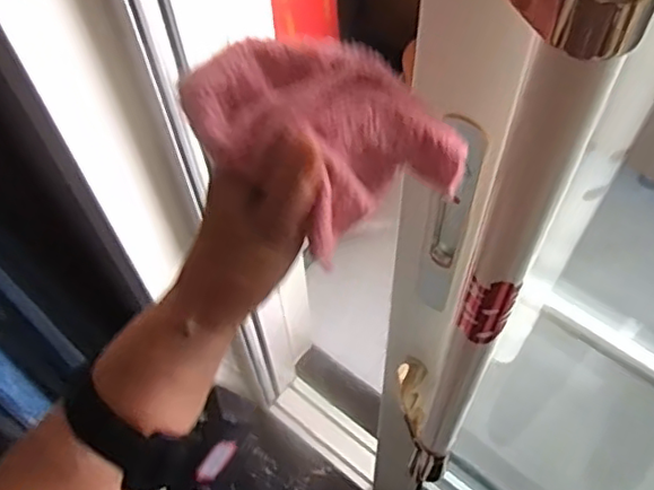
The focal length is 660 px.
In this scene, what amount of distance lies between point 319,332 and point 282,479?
0.498 m

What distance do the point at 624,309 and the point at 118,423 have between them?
6.481 ft

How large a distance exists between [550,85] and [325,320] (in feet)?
5.344

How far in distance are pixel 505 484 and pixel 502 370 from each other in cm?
23.6

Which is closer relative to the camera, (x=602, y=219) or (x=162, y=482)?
(x=162, y=482)

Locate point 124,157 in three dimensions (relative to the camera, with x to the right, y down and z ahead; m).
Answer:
(-0.212, -0.092, 0.691)

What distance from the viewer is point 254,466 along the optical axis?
1.434 metres

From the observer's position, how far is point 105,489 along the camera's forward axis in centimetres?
34.2

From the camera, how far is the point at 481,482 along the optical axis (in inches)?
51.49

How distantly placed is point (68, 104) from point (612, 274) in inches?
71.59

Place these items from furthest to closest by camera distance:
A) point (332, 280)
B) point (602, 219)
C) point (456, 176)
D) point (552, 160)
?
point (602, 219) → point (332, 280) → point (456, 176) → point (552, 160)

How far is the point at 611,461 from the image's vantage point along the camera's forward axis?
1526mm

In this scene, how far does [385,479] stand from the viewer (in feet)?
4.005

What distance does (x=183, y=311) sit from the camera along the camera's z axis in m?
0.333

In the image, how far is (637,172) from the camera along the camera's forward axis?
185.4 centimetres

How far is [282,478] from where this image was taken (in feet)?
4.734

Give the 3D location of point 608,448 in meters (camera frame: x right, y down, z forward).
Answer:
(0.648, 0.469, 1.545)

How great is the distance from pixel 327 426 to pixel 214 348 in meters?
1.268

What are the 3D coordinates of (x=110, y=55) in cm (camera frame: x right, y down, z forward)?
(-20.9, -18.2, 63.4)

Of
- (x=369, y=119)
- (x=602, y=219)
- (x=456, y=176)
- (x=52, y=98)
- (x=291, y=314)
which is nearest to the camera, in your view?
(x=369, y=119)

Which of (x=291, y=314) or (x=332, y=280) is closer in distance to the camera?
(x=291, y=314)

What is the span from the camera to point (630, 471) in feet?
4.863

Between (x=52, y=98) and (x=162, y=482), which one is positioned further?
(x=52, y=98)
